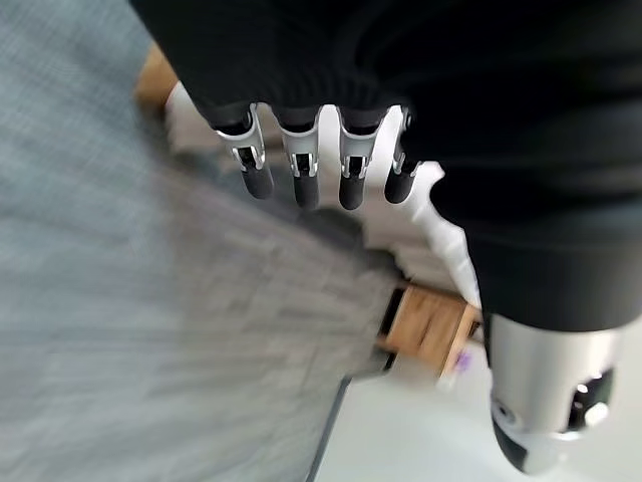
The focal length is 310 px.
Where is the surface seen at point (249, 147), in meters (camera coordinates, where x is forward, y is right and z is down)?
(0.129, -0.032, -0.046)

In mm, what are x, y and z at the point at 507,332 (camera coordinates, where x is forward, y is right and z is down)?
(76, 43, 18)

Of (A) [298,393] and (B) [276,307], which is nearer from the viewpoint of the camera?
(B) [276,307]

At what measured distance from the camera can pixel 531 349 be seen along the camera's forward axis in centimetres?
7.3

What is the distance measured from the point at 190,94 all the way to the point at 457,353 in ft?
5.624

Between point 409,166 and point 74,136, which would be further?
point 74,136

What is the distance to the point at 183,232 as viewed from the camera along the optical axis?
0.685 meters

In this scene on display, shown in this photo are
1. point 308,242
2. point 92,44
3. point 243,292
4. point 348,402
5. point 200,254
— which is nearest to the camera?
point 92,44

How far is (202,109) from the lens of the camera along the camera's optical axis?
0.290 feet

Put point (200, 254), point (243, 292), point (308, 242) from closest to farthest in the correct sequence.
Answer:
point (200, 254) < point (243, 292) < point (308, 242)

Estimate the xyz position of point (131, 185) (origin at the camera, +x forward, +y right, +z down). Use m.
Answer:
(0.584, -0.363, -0.137)

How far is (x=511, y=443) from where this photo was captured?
0.311ft

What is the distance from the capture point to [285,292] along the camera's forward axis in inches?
39.35

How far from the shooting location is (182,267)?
70.8 cm

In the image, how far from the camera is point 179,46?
6.4 centimetres

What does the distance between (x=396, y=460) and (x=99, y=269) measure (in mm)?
1294

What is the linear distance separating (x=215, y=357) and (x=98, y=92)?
0.648 meters

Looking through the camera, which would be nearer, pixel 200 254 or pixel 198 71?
pixel 198 71

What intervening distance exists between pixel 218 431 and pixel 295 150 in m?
1.039

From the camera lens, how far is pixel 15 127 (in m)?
0.451

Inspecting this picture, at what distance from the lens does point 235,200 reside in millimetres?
764

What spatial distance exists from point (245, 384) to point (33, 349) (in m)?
0.556
